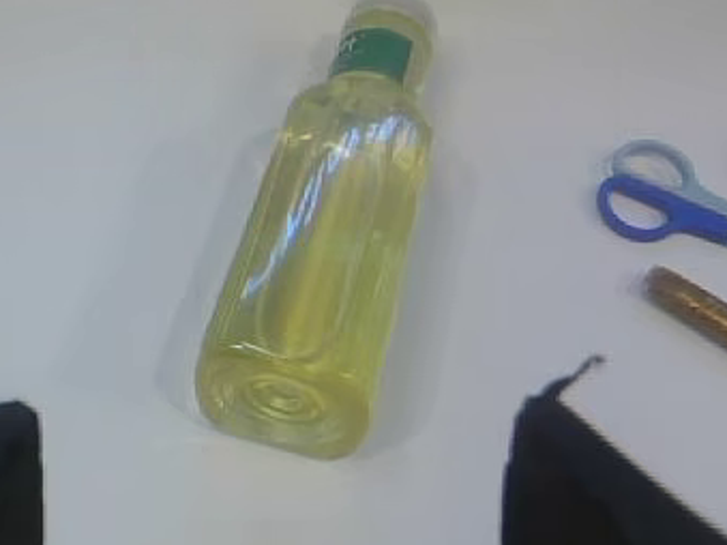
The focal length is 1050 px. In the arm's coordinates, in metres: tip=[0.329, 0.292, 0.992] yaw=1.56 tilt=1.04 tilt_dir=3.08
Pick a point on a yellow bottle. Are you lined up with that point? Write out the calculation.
Yellow bottle: pixel (331, 243)
Going straight down, the gripper lands: below the image
Error right in the image ≈ 0.039 m
Error up in the image ≈ 0.165 m
Image right, in the arm's axes = (cos(yaw), sin(yaw)) = (cos(1.56), sin(1.56)) = (0.011, 1.000)
Image up, in the arm's axes = (-sin(yaw), cos(yaw)) = (-1.000, 0.011)
Move = error right × image right + error up × image up = 0.039 × (0.011, 1.000) + 0.165 × (-1.000, 0.011) = (-0.165, 0.041) m
New position = tip + move = (0.329, 0.292) + (-0.165, 0.041) = (0.164, 0.333) m
Distance to move = √((-0.165)² + 0.041²) = 0.170 m
Lined up (within 0.02 m)? 0.170 ≥ 0.02, so no
